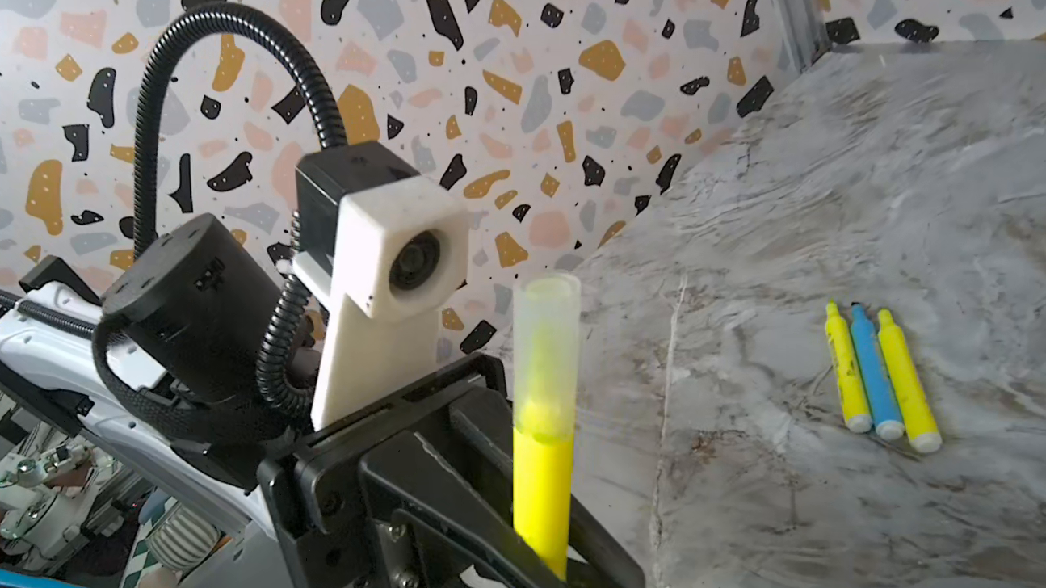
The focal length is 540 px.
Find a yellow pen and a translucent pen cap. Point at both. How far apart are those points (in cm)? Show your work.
Yellow pen: at (541, 517), depth ≈ 14.3 cm
Translucent pen cap: at (547, 331), depth ≈ 12.0 cm
Difference in the image plane ≈ 4.5 cm
Depth difference = 14.3 − 12.0 = 2.3 cm
Total distance = √(difference in the image plane² + depth difference²) = √(4.5² + 2.3²) = 5.1 cm
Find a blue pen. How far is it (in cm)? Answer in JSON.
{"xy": [872, 373], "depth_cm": 38.6}
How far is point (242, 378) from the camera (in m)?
0.23
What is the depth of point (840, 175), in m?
0.55
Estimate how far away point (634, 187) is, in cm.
77.4
